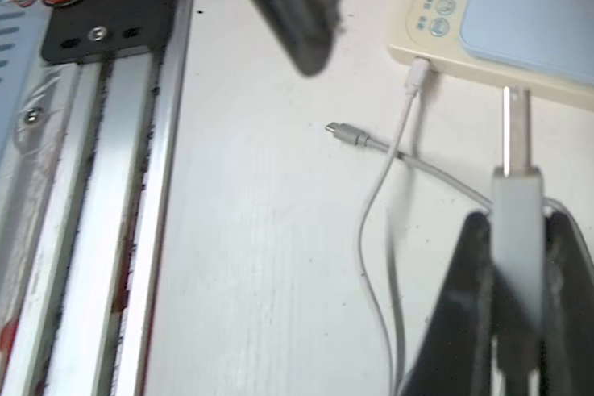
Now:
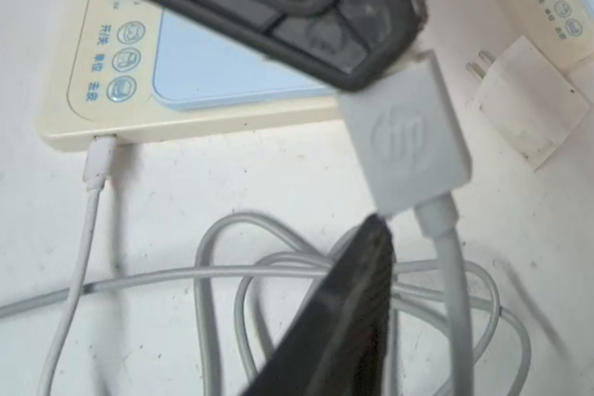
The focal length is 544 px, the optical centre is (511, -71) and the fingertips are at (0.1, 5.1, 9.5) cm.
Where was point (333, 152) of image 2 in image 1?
[579, 137]
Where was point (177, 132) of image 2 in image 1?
[469, 74]
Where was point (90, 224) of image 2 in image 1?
[404, 117]
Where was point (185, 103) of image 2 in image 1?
[478, 52]
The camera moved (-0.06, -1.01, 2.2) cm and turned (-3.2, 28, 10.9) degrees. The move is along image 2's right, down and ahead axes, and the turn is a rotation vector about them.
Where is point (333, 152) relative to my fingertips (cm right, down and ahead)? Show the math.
In image 1: (579, 137)
Lens distortion: small
Without the rotation = (579, 137) rotated by (3.2, -28, -10.9) degrees = (345, 120)
Parallax in y = 120 - 152 = -32 px
Pixels from centre = 120 - (-71) = 191 px
Depth = (focal length * move down - pixels from centre * move ahead) / parallax = (544 * (-1.01) - 191 * 2.2) / (-32) = (-549.44 - 420.2) / (-32) = -969.64 / (-32) = 30.3 cm
Right of the camera: about -10.0 cm
Down from the camera: about 11.6 cm
Offset = (right, down, depth) - fingertips = (-10.0, 11.6, 30.3) - (0.1, 5.1, 9.5) = (-10.1, 6.5, 20.8) cm
Is that point where the fingertips would close? no
